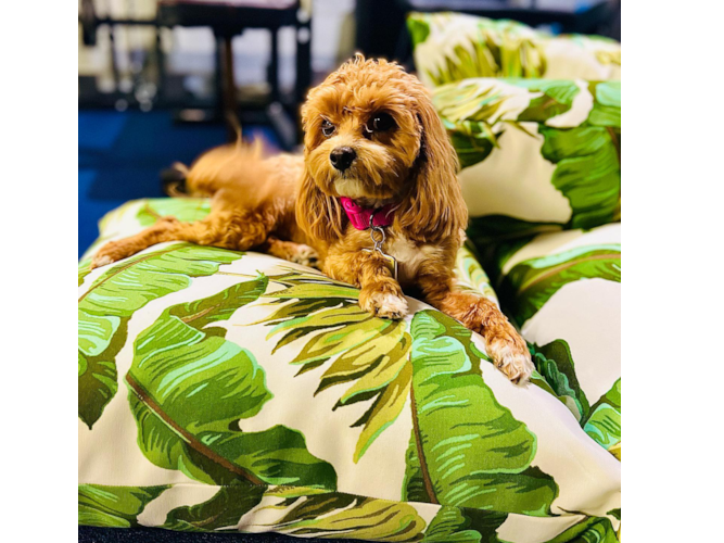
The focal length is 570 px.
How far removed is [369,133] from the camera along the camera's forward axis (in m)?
0.72

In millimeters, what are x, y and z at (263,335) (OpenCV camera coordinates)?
(-128, 82, 739)

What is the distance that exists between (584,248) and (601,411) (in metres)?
0.42

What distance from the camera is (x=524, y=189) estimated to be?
1.22 m

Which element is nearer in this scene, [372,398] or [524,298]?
[372,398]

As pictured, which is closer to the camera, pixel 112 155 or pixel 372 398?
pixel 372 398

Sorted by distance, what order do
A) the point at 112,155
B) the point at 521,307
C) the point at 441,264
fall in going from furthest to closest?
the point at 112,155 → the point at 521,307 → the point at 441,264

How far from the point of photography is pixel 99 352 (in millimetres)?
728

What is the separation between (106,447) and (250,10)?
206cm

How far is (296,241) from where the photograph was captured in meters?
1.03

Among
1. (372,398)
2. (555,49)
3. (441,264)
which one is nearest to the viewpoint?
(372,398)

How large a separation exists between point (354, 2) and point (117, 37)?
66.3 inches

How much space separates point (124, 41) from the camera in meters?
3.27

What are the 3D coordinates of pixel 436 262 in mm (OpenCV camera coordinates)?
(111, -14, 851)

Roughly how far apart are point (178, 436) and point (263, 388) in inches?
4.7

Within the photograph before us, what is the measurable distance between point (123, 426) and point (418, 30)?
4.17 feet

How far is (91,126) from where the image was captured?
3.05 meters

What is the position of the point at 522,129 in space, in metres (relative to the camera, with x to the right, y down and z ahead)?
(0.33, -0.29, 1.19)

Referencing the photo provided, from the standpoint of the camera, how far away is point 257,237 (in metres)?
1.02

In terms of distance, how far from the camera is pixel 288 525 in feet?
2.34

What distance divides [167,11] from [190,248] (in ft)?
5.97

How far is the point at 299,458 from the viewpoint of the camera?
27.4 inches

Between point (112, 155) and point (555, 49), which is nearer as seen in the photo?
point (555, 49)
